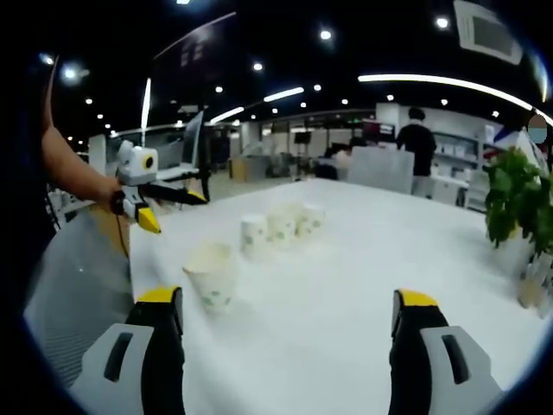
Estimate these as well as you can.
Q1. Which object has the greater depth, the spot at (397,230) or the spot at (390,121)? Return JSON.
A1. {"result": "spot at (390,121)"}

Q2. Which object has the greater depth, the spot at (225,217) or the spot at (362,230)? Return JSON.
A2. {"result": "spot at (225,217)"}

Q3. Can you tell how far the spot at (377,92) is from the camera, in m? Round it. Return JSON.
A3. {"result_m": 3.7}

Q4. depth of the spot at (437,166)
In m, please. Round it. Return JSON.
A4. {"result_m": 3.2}

Q5. How far is the spot at (437,166) to the spot at (397,230), in m? Round it. Return JSON.
A5. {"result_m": 4.5}

Q6. Need depth of the spot at (286,78) from the camera. In m, please. Round it. Return JSON.
A6. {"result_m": 3.5}

Q7. What's the straight distance from the spot at (377,92) over to the spot at (362,230), in m? Round it. Return JSON.
A7. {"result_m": 5.0}

